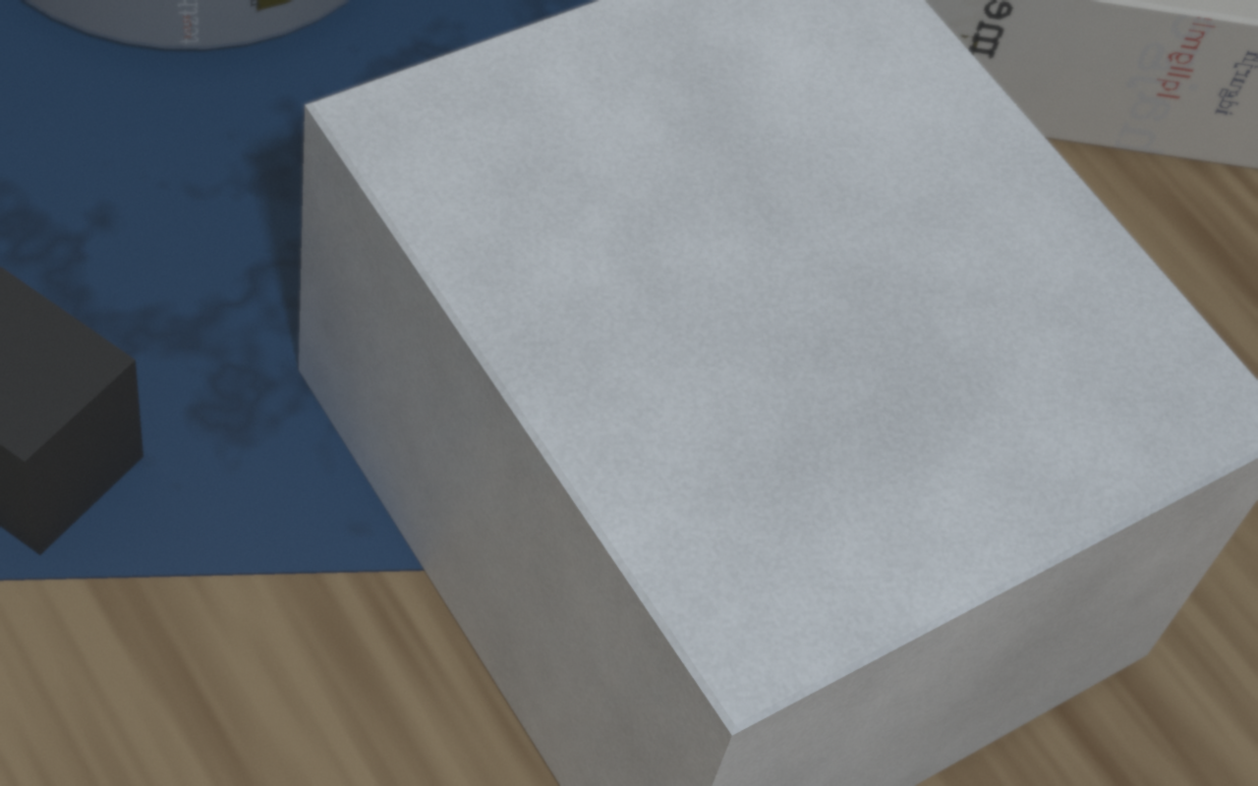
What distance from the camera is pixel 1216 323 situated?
408 mm

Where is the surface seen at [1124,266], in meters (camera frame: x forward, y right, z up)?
(0.320, 0.072, 0.018)

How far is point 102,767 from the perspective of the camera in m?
0.329

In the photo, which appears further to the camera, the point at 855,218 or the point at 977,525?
the point at 855,218

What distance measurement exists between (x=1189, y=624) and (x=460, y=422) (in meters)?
0.136

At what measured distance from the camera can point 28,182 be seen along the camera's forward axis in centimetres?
38.8

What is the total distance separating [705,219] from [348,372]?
0.069 meters

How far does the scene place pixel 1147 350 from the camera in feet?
1.024

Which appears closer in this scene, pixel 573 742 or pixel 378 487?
pixel 573 742

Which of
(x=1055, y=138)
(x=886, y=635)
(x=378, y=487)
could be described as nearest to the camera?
(x=886, y=635)

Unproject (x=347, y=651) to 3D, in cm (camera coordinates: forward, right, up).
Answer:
(34.6, -4.4, -4.1)

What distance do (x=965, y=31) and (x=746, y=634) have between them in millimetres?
167

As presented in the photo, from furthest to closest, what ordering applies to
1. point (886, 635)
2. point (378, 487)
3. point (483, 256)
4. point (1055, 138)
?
point (1055, 138) → point (378, 487) → point (483, 256) → point (886, 635)

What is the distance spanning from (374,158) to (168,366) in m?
0.077

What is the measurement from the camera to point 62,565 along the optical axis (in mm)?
346

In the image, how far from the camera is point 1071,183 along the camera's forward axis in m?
0.328

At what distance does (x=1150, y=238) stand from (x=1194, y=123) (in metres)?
0.024

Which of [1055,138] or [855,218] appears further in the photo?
[1055,138]

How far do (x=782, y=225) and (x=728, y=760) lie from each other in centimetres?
8.1

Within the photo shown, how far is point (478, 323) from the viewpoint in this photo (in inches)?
11.76

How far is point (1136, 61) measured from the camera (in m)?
0.408

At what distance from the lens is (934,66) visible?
1.109 ft

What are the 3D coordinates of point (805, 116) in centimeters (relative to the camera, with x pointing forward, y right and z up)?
(32.8, 2.6, 4.1)
